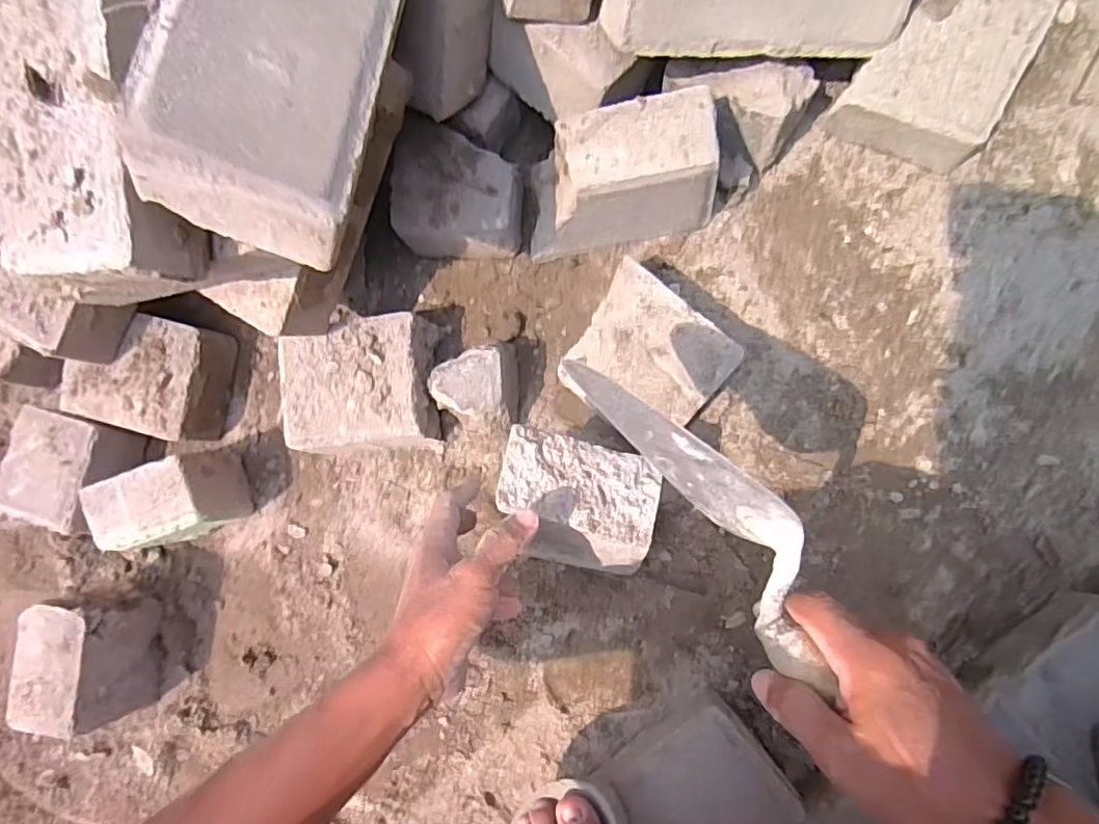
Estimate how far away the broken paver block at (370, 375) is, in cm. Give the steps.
Edge pixels: (278, 363), (433, 363)
Real size ≈ 14.1 cm
Size in pixels = 433 − 278 = 155 px
Focal length ≈ 610 px
Depth = focal length × real size ÷ size in pixels = 610 × 14.1 ÷ 155 = 55.5 cm
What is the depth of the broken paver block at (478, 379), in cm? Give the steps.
Edge pixels: (427, 384), (517, 384)
Real size ≈ 7.9 cm
Size in pixels = 517 − 427 = 90 px
Depth = focal length × real size ÷ size in pixels = 610 × 7.9 ÷ 90 = 53.5 cm
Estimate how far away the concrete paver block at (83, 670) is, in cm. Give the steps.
Edge pixels: (9, 671), (162, 671)
Real size ≈ 14.3 cm
Size in pixels = 162 − 9 = 153 px
Depth = focal length × real size ÷ size in pixels = 610 × 14.3 ÷ 153 = 57.0 cm
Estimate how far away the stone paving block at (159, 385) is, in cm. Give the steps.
Edge pixels: (64, 364), (229, 404)
Real size ≈ 16.3 cm
Size in pixels = √((229 − 64)² + (404 − 364)²) = 170 px
Depth = focal length × real size ÷ size in pixels = 610 × 16.3 ÷ 170 = 58.5 cm
